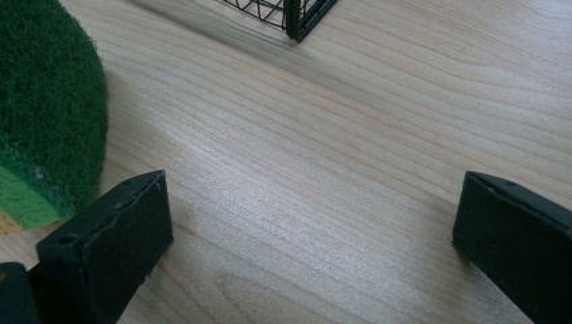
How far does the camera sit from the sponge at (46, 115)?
The depth is 7.9 cm.
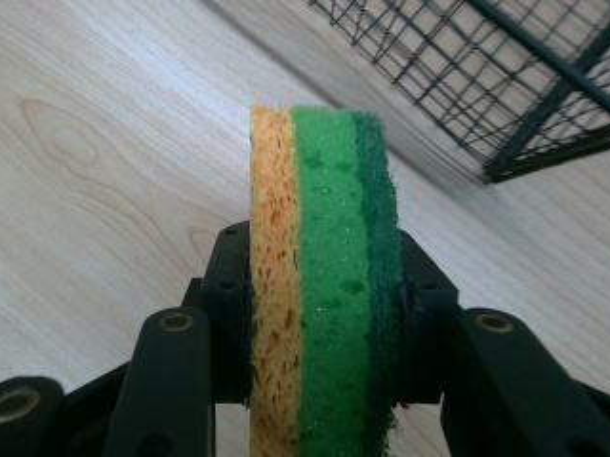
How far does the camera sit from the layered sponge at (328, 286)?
The depth is 7.5 cm.
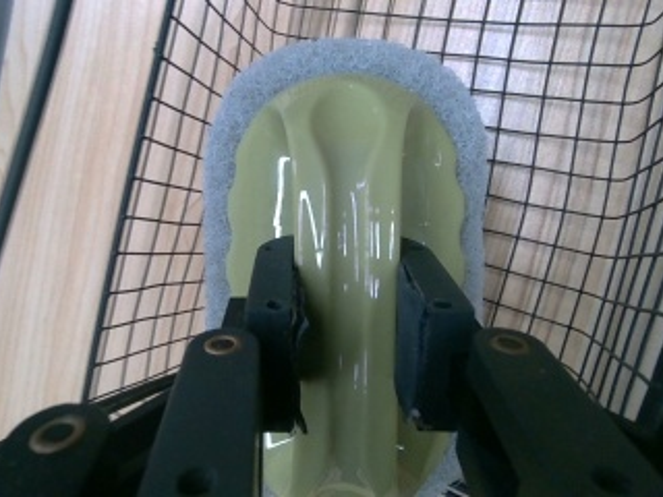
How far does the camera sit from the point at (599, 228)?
The depth is 16.1 cm.
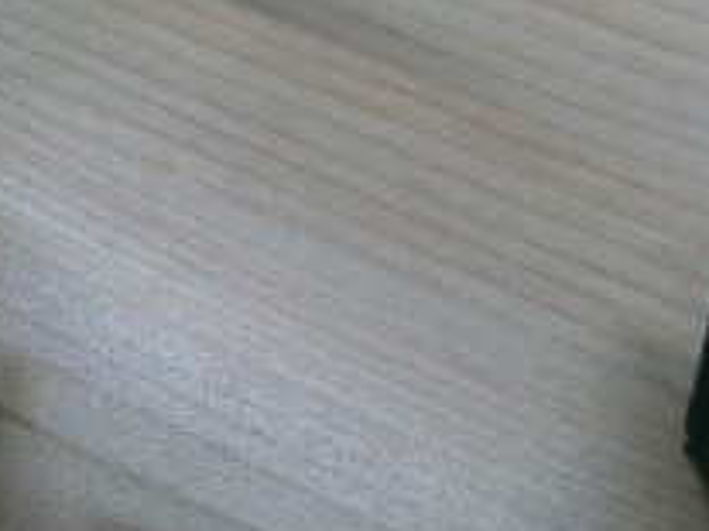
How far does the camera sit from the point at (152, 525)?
The depth is 9.0 cm.
